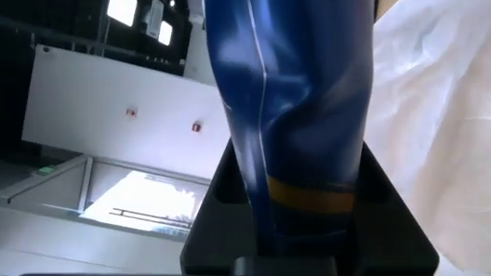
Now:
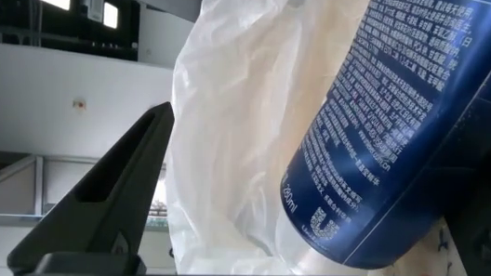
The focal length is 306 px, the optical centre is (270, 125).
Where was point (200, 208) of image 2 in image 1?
hidden
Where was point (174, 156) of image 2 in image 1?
hidden
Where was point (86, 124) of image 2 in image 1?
[134, 131]
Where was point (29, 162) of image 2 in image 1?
[81, 161]
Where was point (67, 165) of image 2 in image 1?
[111, 168]
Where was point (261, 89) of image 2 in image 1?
[409, 125]
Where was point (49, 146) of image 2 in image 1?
[99, 148]
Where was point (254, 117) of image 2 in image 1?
[402, 148]
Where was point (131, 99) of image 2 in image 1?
[178, 112]
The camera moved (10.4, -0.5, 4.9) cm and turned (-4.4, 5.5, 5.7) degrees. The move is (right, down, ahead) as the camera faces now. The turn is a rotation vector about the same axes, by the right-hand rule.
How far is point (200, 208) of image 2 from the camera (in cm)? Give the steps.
Same point in image 1: hidden, so can't triangulate
Depth ≈ 20.5 cm
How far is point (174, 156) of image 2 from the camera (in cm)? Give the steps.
Same point in image 1: hidden, so can't triangulate
Depth ≈ 21.0 cm
